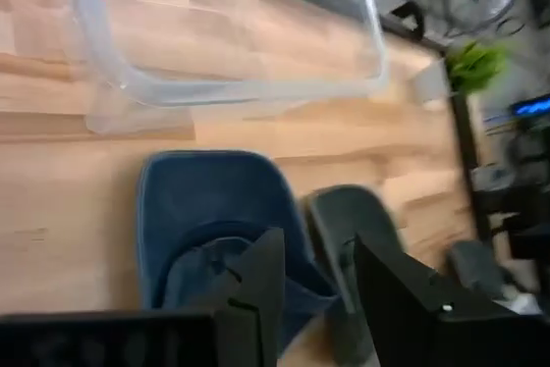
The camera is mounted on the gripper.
**Question:** How far away along the pointing direction is the blue hat @ (x=211, y=205) from the gripper fingertips? Round it.
**Answer:** Around 18 centimeters to go.

**Question:** How big is the sideways gap from the hand to the blue hat @ (x=211, y=205), and which way? Round it.
**Answer:** About 9 centimeters left.

